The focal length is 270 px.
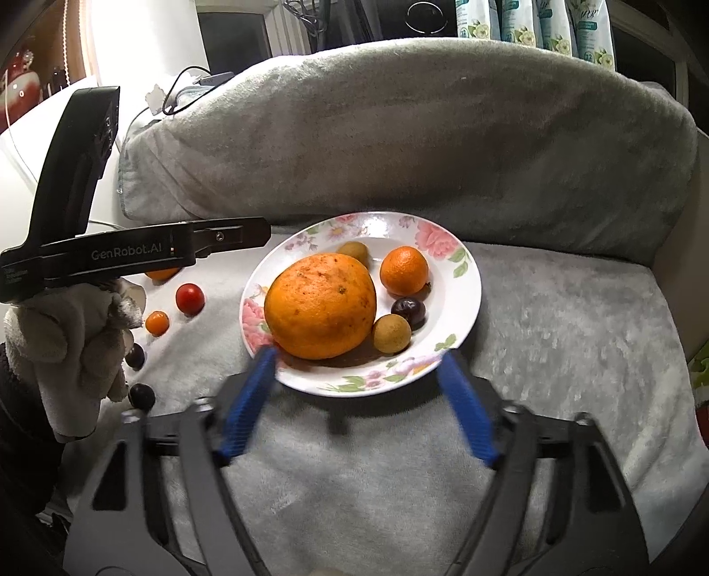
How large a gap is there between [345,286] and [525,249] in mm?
189

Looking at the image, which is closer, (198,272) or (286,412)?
(286,412)

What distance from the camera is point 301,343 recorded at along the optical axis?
0.150 m

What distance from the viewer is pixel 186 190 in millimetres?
336

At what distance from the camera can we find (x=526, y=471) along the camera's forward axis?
0.044 metres

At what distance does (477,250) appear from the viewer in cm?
24.1

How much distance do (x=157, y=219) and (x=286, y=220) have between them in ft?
0.925

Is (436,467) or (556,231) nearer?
(436,467)

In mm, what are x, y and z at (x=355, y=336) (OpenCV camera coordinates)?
(0, 32, 155)

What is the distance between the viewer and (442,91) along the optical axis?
0.168 m

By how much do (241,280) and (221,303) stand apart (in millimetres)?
33

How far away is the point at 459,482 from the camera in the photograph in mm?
107

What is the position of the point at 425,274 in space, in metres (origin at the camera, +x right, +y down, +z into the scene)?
(0.050, -0.004, 0.194)

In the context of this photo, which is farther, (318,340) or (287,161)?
(287,161)

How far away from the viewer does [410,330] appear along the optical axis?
0.602ft

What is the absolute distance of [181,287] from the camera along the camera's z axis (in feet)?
0.769

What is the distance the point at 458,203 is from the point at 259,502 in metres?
0.280
